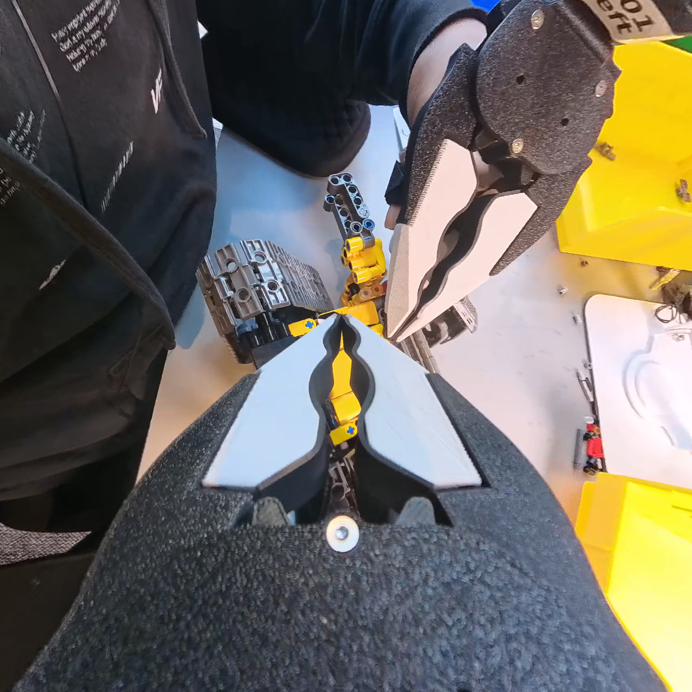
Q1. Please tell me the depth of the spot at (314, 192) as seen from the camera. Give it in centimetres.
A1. The depth is 29.9 centimetres.

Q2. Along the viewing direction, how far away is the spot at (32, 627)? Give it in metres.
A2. 0.231 metres or so.

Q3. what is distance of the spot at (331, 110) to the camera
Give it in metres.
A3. Its depth is about 0.298 metres.

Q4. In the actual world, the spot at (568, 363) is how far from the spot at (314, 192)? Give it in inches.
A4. About 13.4 inches.

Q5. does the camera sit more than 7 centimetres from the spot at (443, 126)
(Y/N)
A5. Y

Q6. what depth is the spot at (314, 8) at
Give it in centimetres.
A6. Somewhere near 21.7 centimetres.

